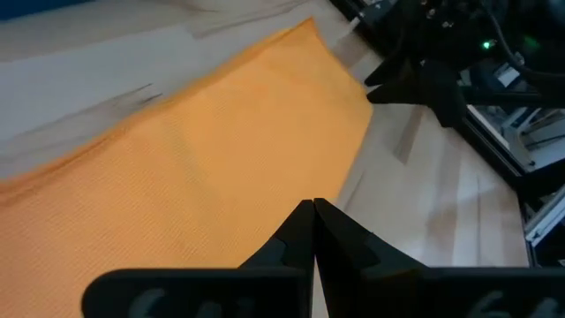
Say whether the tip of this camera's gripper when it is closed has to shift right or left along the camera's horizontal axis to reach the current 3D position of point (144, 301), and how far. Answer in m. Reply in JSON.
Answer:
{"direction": "left", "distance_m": 0.028}

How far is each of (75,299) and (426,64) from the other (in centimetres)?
33.8

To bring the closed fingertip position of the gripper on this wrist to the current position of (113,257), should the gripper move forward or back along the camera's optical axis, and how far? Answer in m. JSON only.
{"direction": "forward", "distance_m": 0.032}

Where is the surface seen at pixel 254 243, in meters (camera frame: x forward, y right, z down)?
(0.186, -0.020, 0.053)

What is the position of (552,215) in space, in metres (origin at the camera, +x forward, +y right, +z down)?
(0.428, 0.404, 0.081)

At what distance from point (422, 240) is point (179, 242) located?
234 millimetres

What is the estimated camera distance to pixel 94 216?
0.15m

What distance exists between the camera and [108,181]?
15.8cm

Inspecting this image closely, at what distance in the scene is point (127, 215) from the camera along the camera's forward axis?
15.5cm

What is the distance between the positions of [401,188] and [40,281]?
11.84 inches

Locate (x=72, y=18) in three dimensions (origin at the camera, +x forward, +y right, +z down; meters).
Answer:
(0.199, -0.149, -0.101)

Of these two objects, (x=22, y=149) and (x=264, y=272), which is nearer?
(x=264, y=272)

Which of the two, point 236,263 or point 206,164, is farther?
point 206,164

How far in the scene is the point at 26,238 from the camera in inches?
5.05

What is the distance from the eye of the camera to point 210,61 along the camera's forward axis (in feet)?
0.83

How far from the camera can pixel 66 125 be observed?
0.16 m

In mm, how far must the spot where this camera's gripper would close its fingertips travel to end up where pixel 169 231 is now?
94

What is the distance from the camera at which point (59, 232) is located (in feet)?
0.44

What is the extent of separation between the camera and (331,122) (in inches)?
11.92

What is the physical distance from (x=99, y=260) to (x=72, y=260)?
0.035 feet

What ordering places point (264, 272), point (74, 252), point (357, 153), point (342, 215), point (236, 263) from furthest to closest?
1. point (357, 153)
2. point (236, 263)
3. point (74, 252)
4. point (342, 215)
5. point (264, 272)

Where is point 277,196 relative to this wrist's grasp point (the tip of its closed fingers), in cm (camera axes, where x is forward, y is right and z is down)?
(10.6, -1.6, 0.7)

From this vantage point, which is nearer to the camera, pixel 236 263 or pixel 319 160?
pixel 236 263

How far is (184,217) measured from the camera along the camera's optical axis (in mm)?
170

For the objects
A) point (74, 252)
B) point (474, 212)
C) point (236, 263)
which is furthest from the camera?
point (474, 212)

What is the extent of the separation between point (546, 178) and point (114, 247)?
2.035ft

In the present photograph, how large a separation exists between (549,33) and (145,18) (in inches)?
13.07
